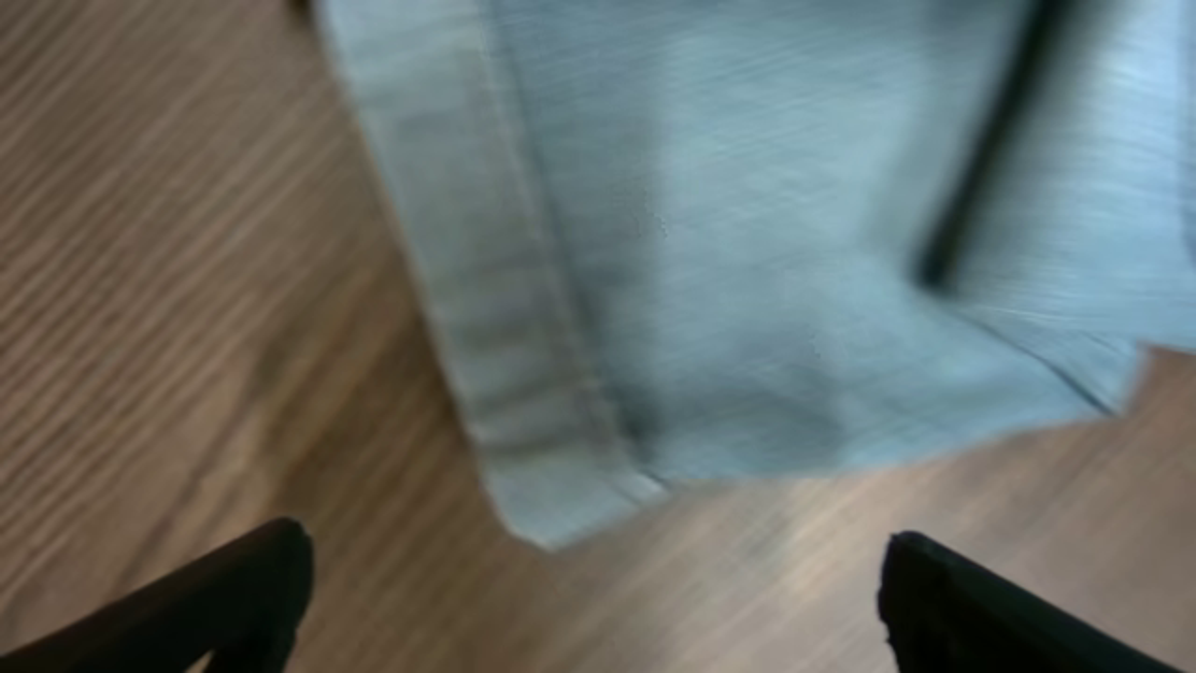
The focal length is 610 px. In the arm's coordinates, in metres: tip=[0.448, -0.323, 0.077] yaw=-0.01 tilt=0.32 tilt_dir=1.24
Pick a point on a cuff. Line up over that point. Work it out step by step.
Cuff: at (541, 412)
Going straight down, the gripper lands at: (568, 413)
Gap right in the image ≈ -0.008 m
Gap up in the image ≈ 0.001 m
Image right, in the arm's axes = (cos(yaw), sin(yaw)) = (cos(-0.01), sin(-0.01)) = (1.000, -0.010)
Image up, in the arm's axes = (-sin(yaw), cos(yaw)) = (0.010, 1.000)
Move = gap right * image right + gap up * image up = -0.008 * (1.000, -0.010) + 0.001 * (0.010, 1.000) = (-0.008, 0.001) m
Target = tip + move = (0.448, -0.323) + (-0.008, 0.001) = (0.440, -0.322) m
Length of the move = sqrt((-0.008)^2 + 0.001^2) = 0.008 m
Lined up before moving (within 0.02 m)? 0.008 < 0.02, so yes
